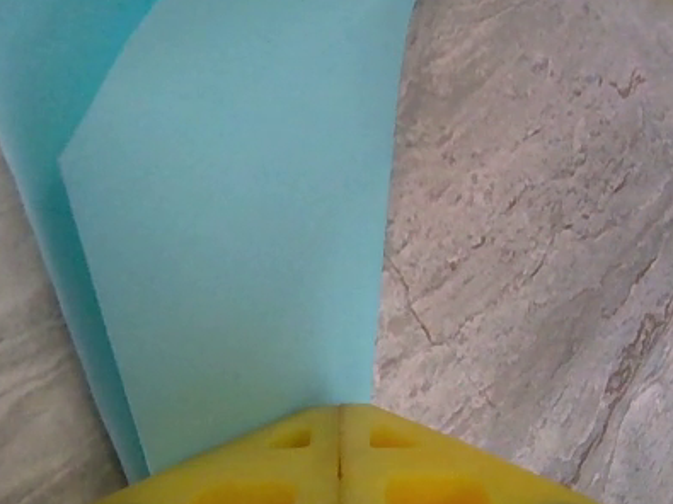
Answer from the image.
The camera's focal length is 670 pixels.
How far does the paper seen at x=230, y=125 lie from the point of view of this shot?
Around 7.5 centimetres
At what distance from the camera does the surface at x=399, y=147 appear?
Around 9.8 centimetres
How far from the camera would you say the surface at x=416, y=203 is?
Around 10.3 centimetres
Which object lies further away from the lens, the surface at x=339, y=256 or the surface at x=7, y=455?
The surface at x=339, y=256
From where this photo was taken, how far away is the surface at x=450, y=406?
Around 11.8 centimetres
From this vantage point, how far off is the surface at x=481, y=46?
Around 10.7 centimetres
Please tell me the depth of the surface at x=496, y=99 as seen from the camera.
Around 11.2 centimetres
